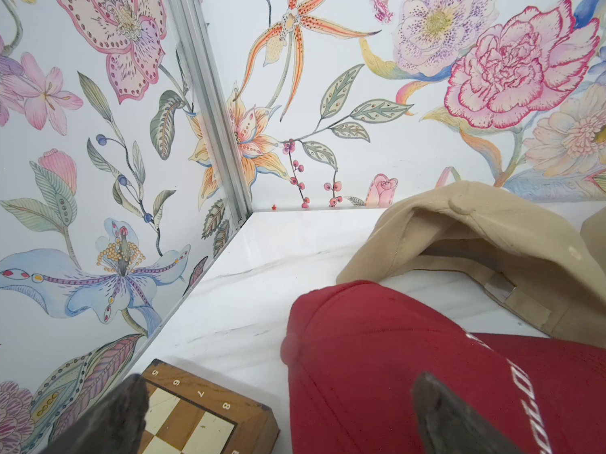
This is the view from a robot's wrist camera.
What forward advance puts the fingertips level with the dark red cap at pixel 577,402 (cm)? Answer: 3.4 centimetres or so.
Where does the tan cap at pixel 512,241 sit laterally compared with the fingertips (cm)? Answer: Probably 14.6 centimetres right.
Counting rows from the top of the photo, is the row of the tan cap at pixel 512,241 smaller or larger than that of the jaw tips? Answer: The row number is smaller for the tan cap at pixel 512,241.
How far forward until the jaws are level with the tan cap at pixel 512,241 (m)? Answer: Roughly 0.090 metres.
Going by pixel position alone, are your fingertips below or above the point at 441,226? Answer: In the image, the fingertips are below the point at 441,226.
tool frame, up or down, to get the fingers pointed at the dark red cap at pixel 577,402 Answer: You'd move down.
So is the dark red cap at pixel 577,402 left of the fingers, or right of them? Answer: The dark red cap at pixel 577,402? right.
